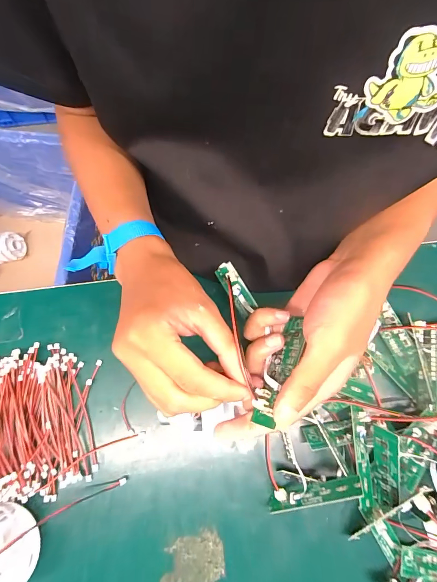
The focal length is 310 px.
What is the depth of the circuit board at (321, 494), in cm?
26.0
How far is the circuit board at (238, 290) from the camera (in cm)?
27.8
